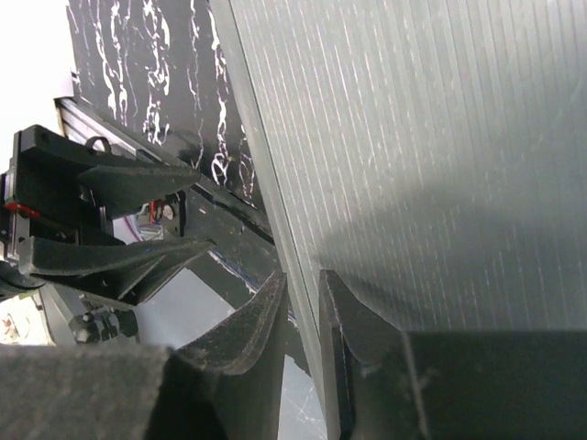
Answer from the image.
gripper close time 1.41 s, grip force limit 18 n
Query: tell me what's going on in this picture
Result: a big grey ribbed panel fills most of the view, with black gripper fingers at the bottom edge and another black gripper off to the left. behind them is a dark surface with white streaks, plus some wires and clutter in the background.
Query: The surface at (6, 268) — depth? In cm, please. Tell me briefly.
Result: Around 28 cm.
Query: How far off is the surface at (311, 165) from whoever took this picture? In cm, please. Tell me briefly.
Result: About 15 cm.
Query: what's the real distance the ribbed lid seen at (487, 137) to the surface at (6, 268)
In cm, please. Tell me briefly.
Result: About 31 cm.
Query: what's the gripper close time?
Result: 1.41 s
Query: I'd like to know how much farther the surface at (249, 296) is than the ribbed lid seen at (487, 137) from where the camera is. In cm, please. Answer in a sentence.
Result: Depth difference is 33 cm.
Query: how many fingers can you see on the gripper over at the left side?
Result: you can see two fingers on it.
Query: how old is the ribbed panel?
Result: i can't tell how old it is from a photo.
